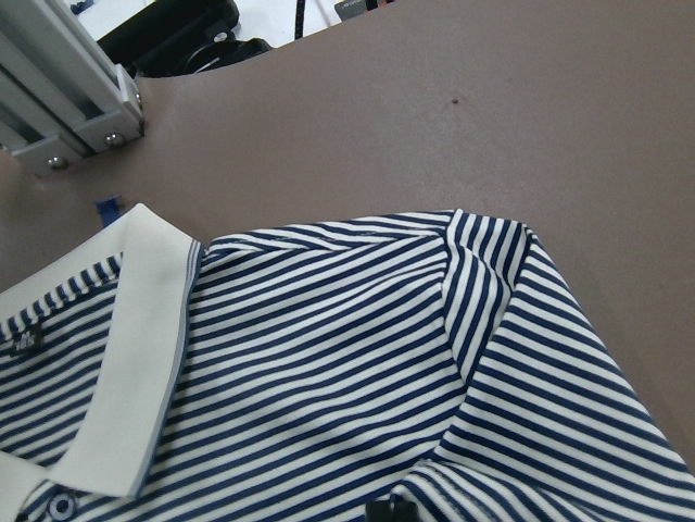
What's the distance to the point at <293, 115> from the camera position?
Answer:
26.9 centimeters
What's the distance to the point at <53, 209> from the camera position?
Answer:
27.0 centimeters
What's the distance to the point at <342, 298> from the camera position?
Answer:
22.5 centimeters
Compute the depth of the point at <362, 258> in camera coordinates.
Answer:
22.9 centimeters
